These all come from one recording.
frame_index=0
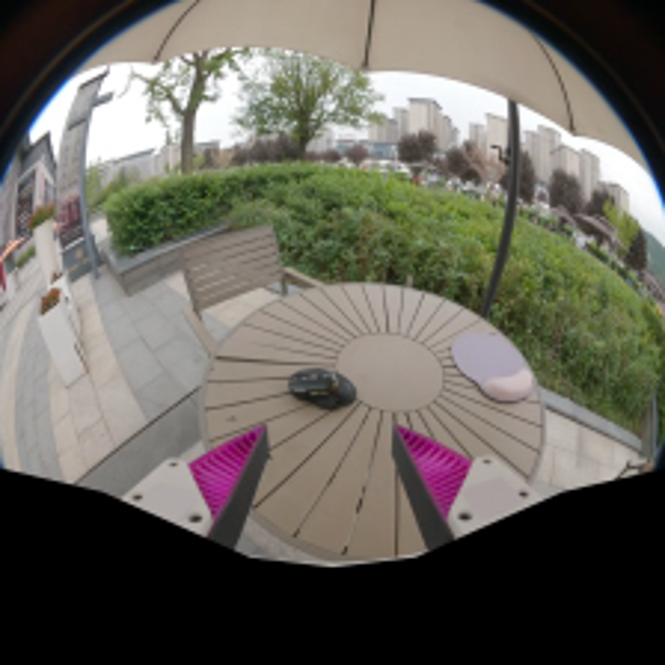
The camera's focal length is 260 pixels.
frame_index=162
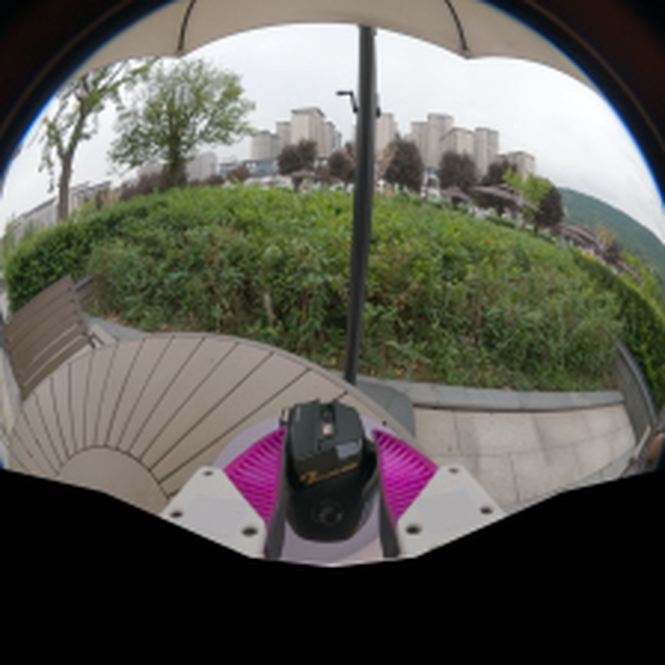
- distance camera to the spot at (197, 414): 29.6 cm.
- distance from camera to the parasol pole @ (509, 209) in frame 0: 80.3 cm.
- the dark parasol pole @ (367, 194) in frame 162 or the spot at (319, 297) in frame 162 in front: The dark parasol pole @ (367, 194) in frame 162.
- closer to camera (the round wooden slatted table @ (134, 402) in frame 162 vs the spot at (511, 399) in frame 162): The round wooden slatted table @ (134, 402) in frame 162.
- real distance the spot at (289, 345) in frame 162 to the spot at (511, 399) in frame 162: 151.2 cm.
